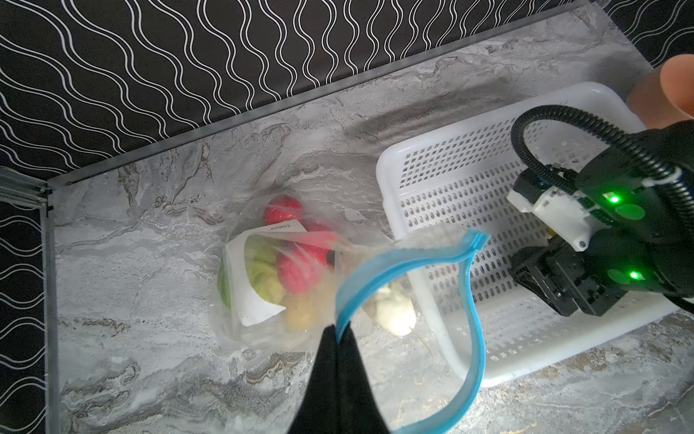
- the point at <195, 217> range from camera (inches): 15.6
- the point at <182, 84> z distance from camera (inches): 15.3
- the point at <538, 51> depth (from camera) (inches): 18.9
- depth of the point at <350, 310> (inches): 3.5
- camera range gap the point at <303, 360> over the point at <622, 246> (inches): 4.7
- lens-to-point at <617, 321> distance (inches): 10.7
